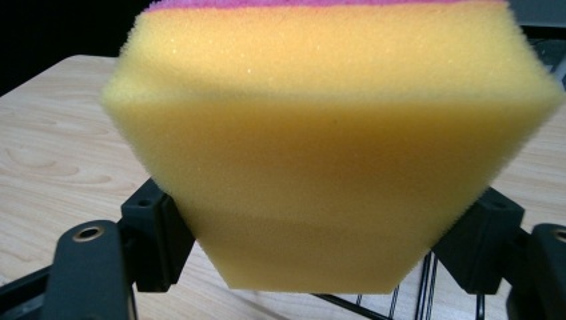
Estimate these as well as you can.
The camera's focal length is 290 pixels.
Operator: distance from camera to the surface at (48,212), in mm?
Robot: About 288mm from the camera.
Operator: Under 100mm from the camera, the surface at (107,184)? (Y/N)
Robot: N
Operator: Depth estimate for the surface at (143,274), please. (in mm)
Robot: Close to 70mm.
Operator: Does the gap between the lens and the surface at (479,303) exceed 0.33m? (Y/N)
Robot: N
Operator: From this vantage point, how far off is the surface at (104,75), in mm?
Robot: It's 484mm away.
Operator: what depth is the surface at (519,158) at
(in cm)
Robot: The depth is 25.2cm.
